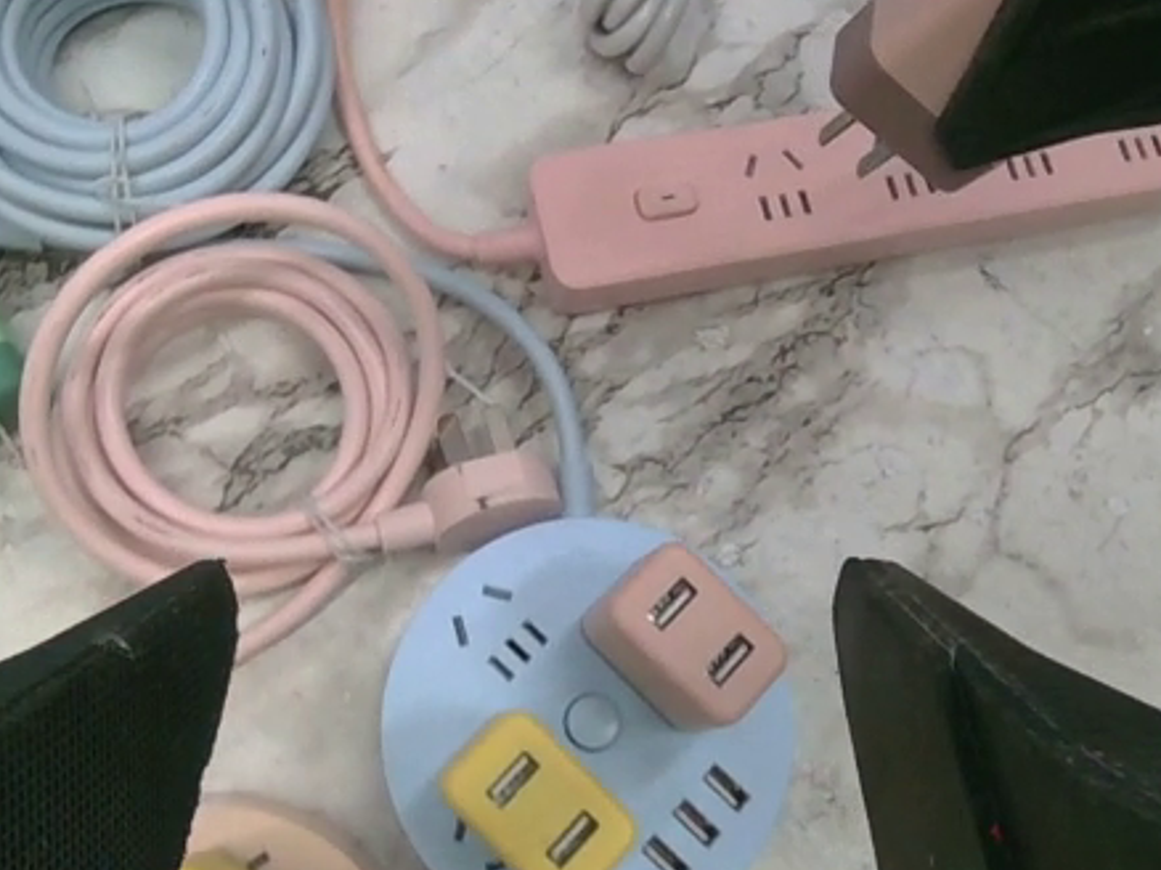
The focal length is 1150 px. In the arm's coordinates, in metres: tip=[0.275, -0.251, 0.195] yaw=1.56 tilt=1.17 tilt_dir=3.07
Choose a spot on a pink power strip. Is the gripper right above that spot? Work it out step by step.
Pink power strip: pixel (724, 208)
Spot straight below the gripper: (462, 685)
Offset right in the picture ≈ 0.073 m
Offset up in the picture ≈ 0.140 m
Picture right, in the arm's axes = (cos(yaw), sin(yaw)) = (cos(1.56), sin(1.56)) = (0.011, 1.000)
Picture up, in the arm's axes = (-sin(yaw), cos(yaw)) = (-1.000, 0.011)
Move = offset right × picture right + offset up × picture up = 0.073 × (0.011, 1.000) + 0.140 × (-1.000, 0.011) = (-0.139, 0.075) m
New position = tip + move = (0.275, -0.251) + (-0.139, 0.075) = (0.136, -0.176) m
Length of the move = √((-0.139)² + 0.075²) = 0.158 m
Lined up (within 0.02 m)? 0.158 ≥ 0.02, so no
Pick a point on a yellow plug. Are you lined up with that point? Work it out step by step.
Yellow plug: pixel (520, 791)
Spot straight below the gripper: (462, 685)
Offset right in the picture ≈ 0.010 m
Offset up in the picture ≈ -0.026 m
Picture right, in the arm's axes = (cos(yaw), sin(yaw)) = (cos(1.56), sin(1.56)) = (0.011, 1.000)
Picture up, in the arm's axes = (-sin(yaw), cos(yaw)) = (-1.000, 0.011)
Move = offset right × picture right + offset up × picture up = 0.010 × (0.011, 1.000) + (-0.026) × (-1.000, 0.011) = (0.026, 0.010) m
New position = tip + move = (0.275, -0.251) + (0.026, 0.010) = (0.301, -0.241) m
Length of the move = √(0.026² + 0.010²) = 0.028 m
Lined up (within 0.02 m)? 0.028 ≥ 0.02, so no
